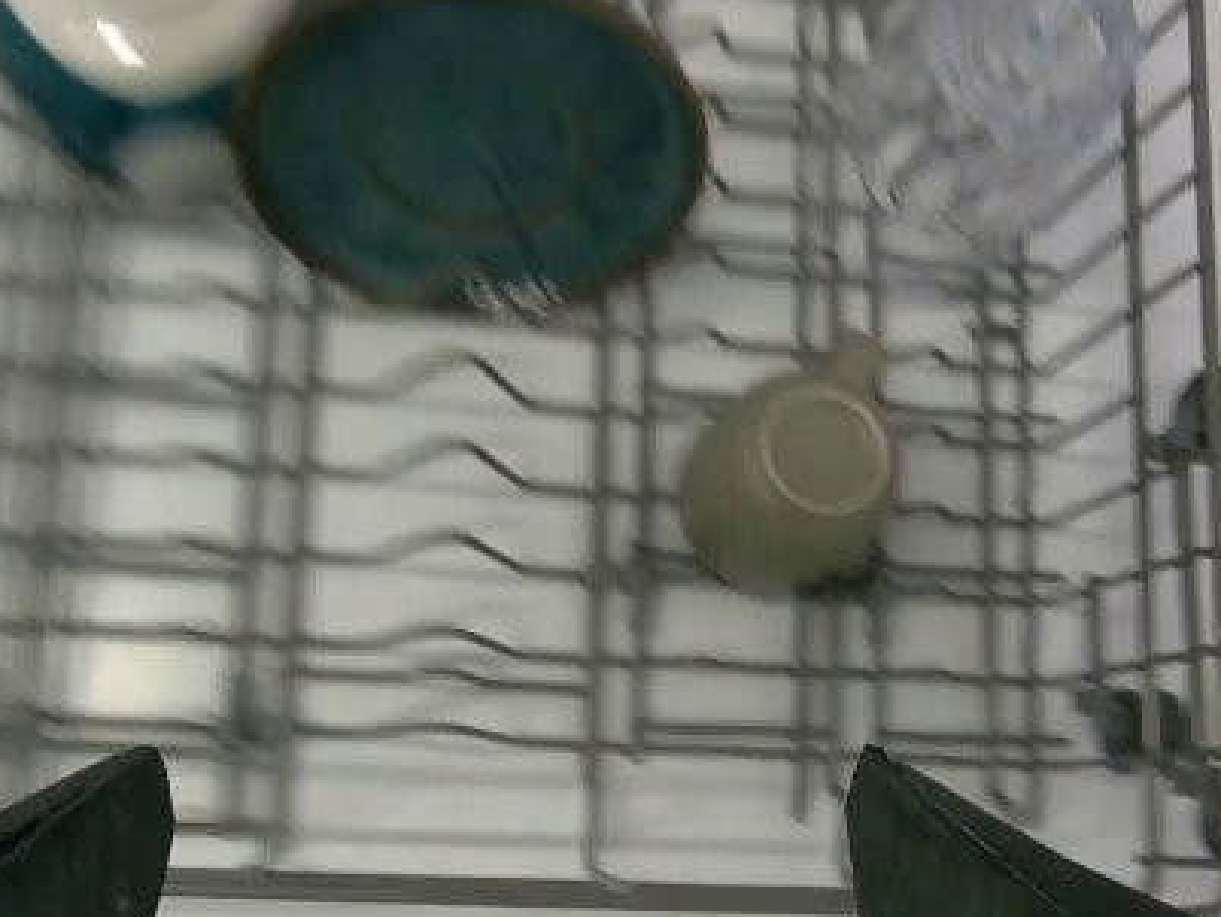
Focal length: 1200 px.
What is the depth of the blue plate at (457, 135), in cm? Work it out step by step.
True span ≈ 13.5 cm
Edges: (235, 139), (706, 139)
Span in pixels = 706 - 235 = 471 px
Depth = focal length * true span / span in pixels = 1200 * 13.5 / 471 = 34.4 cm
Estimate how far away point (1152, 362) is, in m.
0.448
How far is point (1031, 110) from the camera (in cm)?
34.9
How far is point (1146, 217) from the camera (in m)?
0.434
